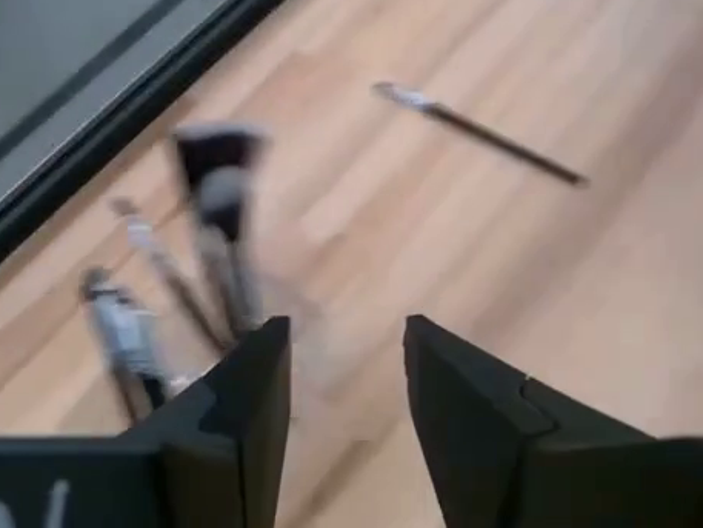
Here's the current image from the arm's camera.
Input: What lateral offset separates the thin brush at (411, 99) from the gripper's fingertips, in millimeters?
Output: right 60 mm
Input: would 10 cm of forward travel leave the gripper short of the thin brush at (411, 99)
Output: yes
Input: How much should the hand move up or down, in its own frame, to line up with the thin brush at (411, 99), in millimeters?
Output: up 40 mm
